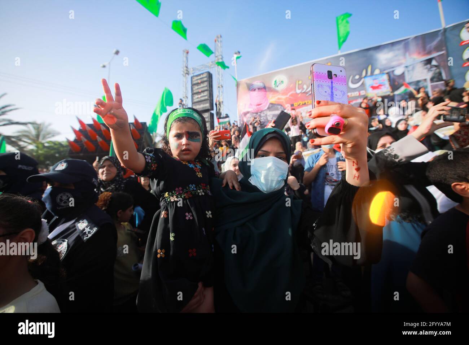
Q1. Where along the depth axis is the child in crowd located at (178, 207), counting from the camera? Roughly is fine.
A1. approx. 82 cm

Q2. Guess how far the blue surgical face mask located at (268, 173) is from the lens. Roughly is fine.
A2. approx. 95 cm

Q3. What's the depth of the spot at pixel (281, 213) in this frame? Roughly is fine.
A3. approx. 91 cm

Q4. Looking at this photo, what's the depth of the spot at pixel (268, 230)? Roughly is fine.
A4. approx. 89 cm

